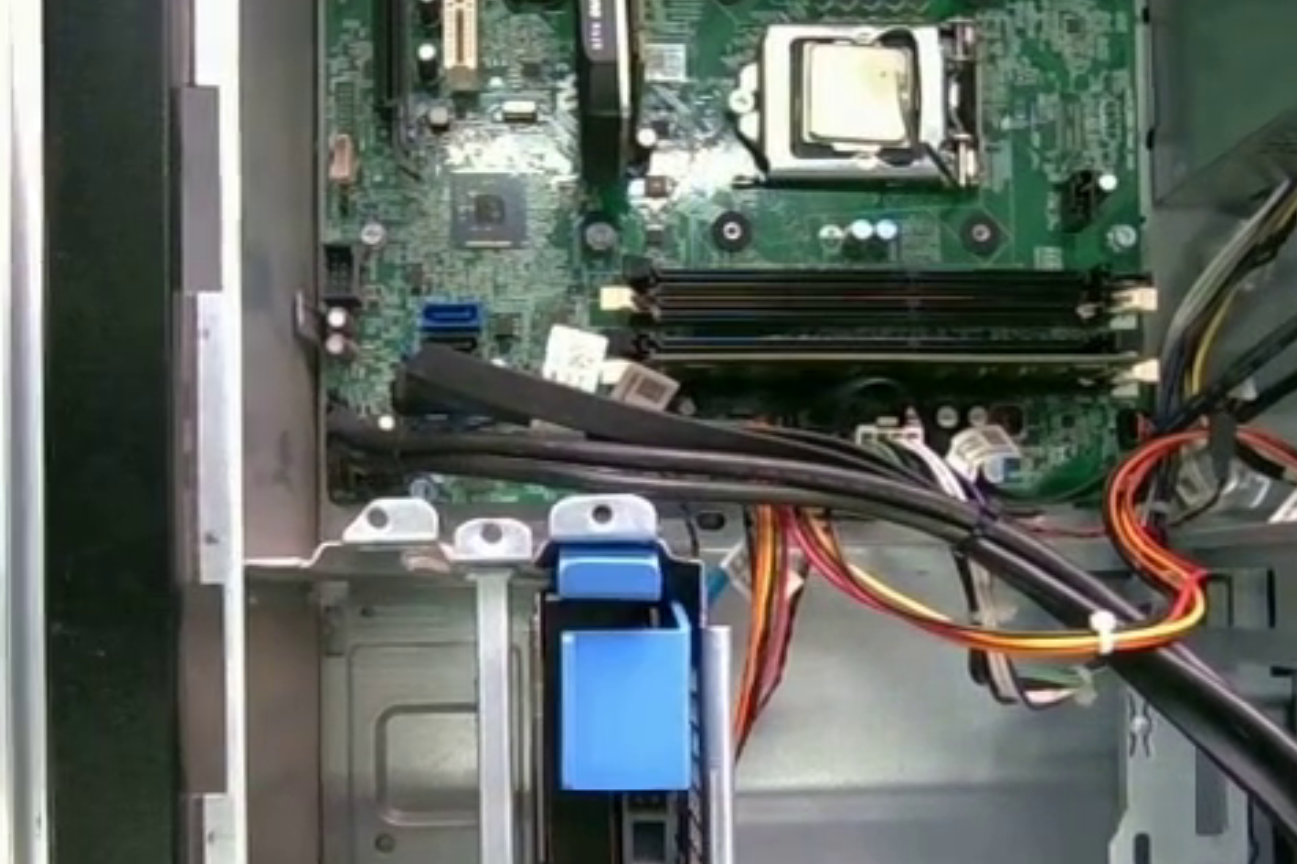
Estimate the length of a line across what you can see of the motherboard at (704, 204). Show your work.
Actual size ~ 24.3 cm
Endpoints: (324, 204), (1139, 204)
Size in the image = 1139 - 324 = 815 px
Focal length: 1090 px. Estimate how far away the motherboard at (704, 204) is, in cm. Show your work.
Distance = focal length * actual size / size in the image = 1090 * 24.3 / 815 = 32.5 cm
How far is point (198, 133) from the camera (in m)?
0.162
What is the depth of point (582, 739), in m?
0.175
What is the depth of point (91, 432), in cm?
15.6
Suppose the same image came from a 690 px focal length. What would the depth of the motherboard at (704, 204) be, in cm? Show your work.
Distance = focal length * actual size / size in the image = 690 * 24.3 / 815 = 20.6 cm
